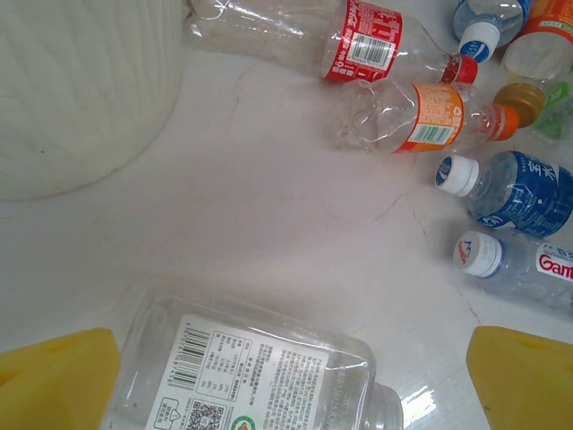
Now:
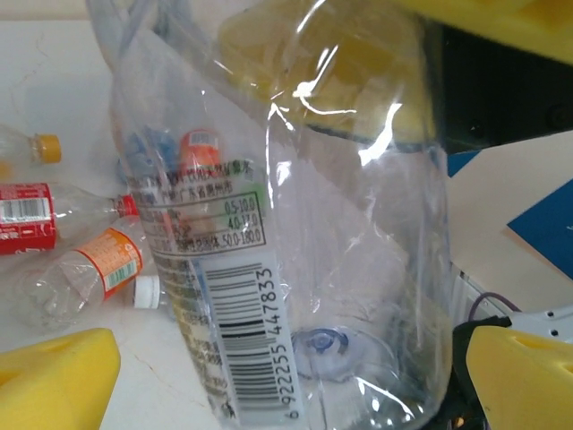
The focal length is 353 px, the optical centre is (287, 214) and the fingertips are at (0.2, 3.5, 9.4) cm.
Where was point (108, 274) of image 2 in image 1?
[422, 124]
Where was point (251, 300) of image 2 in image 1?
out of view
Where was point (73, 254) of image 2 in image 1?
[407, 83]
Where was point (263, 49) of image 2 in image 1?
out of view
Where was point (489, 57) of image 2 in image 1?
out of view
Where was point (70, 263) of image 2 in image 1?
[400, 89]
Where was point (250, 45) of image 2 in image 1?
out of view
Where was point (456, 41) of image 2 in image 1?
out of view
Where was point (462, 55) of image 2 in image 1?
out of view
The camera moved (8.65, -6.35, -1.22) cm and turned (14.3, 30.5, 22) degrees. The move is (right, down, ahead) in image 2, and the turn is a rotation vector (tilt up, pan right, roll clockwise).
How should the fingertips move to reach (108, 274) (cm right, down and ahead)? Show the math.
Same point in image 1: (422, 124)
Lens distortion: small
Corrected for the turn = (422, 124) rotated by (-14.3, -30.5, -22) degrees = (206, 210)
Shift in x = 206 - 108 = 98 px
Pixels from centre = 206 - 287 = -81 px
Depth = (focal length * move right - pixels from centre * move ahead) / shift = (353 * 8.65 - (-81) * (-1.22)) / 98 = (3053.45 - 98.82) / 98 = 2954.63 / 98 = 30.1 cm
Right of the camera = (x - centre x) * depth / focal length = (108 - 287) * 30.1 / 353 = -15.3 cm
Down from the camera = (y - centre y) * depth / focal length = (274 - 214) * 30.1 / 353 = 5.1 cm
From the fingertips = (right, down, depth) - fingertips = (-15.3, 5.1, 30.1) - (0.2, 3.5, 9.4) = (-15.5, 1.6, 20.7) cm
If I closed now, would that point be between the fingertips? no
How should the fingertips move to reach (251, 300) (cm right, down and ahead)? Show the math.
Same point in image 1: out of view, so can't triangulate
Depth: about 8.8 cm
Right of the camera = (x - centre x) * depth / focal length = (251 - 287) * 8.8 / 353 = -0.9 cm
Down from the camera = (y - centre y) * depth / focal length = (300 - 214) * 8.8 / 353 = 2.1 cm
From the fingertips = (right, down, depth) - fingertips = (-0.9, 2.1, 8.8) - (0.2, 3.5, 9.4) = (-1.1, -1.4, -0.6) cm
If I closed now, would that point be between the fingertips? maybe
